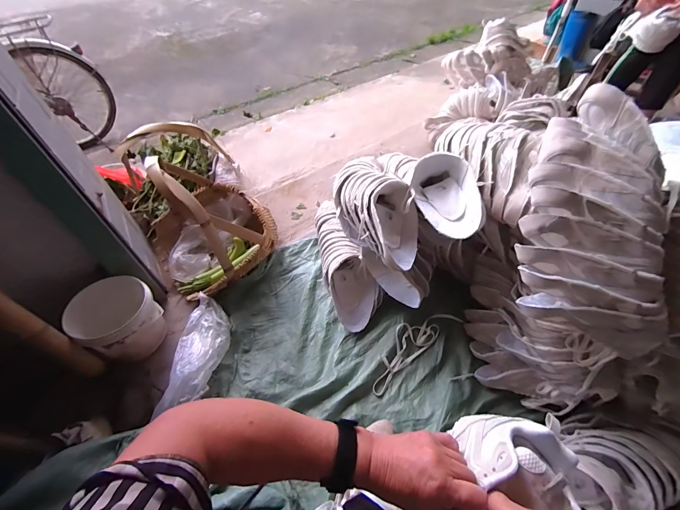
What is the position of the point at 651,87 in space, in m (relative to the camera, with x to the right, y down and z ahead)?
(1.422, -0.765, 1.405)

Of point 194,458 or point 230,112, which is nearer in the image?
point 194,458

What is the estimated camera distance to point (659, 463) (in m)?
0.618

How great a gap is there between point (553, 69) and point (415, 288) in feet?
4.924

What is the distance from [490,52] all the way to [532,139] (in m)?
0.993

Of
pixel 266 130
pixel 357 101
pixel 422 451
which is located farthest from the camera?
pixel 357 101

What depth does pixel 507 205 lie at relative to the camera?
70.9 centimetres

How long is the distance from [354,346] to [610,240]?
25.32 inches

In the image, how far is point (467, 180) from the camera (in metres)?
0.738

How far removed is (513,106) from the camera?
1.296 metres

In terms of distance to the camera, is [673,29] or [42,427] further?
[673,29]

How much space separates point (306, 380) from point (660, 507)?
0.757 m

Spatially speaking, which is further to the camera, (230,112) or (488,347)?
(230,112)

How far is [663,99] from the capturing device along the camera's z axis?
1.396 m

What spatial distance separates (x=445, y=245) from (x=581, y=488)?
2.068 feet

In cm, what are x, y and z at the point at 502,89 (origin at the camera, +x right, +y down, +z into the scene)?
(72.3, -73.7, 137.3)

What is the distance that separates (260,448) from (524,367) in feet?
2.287

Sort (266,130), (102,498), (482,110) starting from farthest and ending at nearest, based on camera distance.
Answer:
(266,130) > (482,110) > (102,498)

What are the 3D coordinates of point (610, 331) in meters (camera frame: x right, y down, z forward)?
(0.478, 0.135, 0.543)

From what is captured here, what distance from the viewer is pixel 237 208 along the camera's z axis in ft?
3.845

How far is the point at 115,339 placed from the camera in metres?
0.779

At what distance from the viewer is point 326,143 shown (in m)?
1.805

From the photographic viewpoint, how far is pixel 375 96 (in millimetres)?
2240
